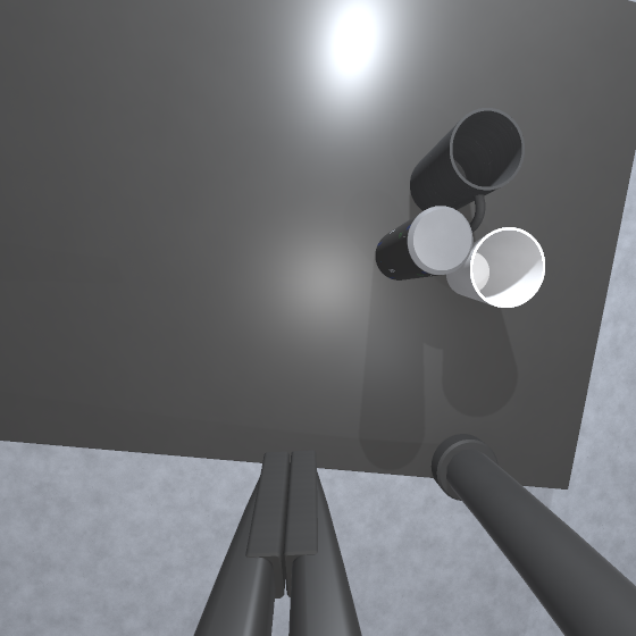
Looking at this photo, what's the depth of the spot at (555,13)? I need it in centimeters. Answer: I'd say 41.0 centimeters.
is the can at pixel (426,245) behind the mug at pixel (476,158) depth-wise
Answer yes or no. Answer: No.
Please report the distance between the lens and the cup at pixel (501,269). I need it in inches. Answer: The depth is 16.0 inches.
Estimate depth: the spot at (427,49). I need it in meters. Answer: Close to 0.399 meters.
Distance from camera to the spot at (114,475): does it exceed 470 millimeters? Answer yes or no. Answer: Yes.
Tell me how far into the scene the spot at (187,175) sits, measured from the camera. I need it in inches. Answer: About 15.1 inches from the camera.
